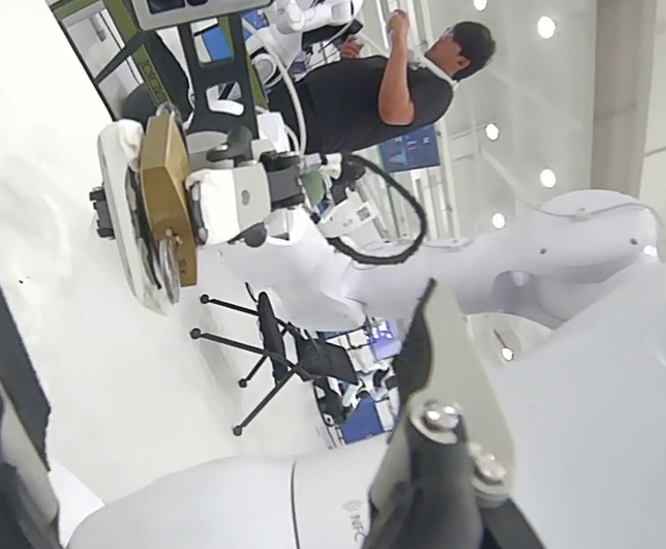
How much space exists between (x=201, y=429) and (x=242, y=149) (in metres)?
2.35

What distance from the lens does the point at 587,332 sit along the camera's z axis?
1.279 feet

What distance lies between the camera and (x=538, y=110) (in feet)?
16.61

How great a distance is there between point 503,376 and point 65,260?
0.37m

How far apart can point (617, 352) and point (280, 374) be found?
272.4cm

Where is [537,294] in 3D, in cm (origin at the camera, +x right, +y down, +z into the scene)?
(20.4, 2.0, 55.0)

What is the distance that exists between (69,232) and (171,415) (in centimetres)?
178.3

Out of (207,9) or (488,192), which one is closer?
(207,9)

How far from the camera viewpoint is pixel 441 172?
19.702ft

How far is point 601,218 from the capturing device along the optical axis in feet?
1.68

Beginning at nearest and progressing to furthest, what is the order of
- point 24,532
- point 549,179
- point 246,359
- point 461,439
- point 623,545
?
point 24,532, point 461,439, point 623,545, point 246,359, point 549,179

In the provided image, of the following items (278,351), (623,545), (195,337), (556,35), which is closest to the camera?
(623,545)

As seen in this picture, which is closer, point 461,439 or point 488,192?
point 461,439

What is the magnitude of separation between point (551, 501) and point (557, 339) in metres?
0.13

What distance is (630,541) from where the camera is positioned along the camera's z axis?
290 mm

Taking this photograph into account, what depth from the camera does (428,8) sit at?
17.936 ft

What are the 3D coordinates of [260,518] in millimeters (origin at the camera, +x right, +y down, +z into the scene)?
(-50, 171, 341)

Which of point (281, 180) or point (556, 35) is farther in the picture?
point (556, 35)

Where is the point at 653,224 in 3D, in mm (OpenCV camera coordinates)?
(278, -44, 489)

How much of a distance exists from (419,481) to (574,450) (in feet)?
0.96

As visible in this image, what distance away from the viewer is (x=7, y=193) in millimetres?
341

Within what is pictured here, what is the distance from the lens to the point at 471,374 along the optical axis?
0.11 metres

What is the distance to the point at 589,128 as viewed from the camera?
4636 mm
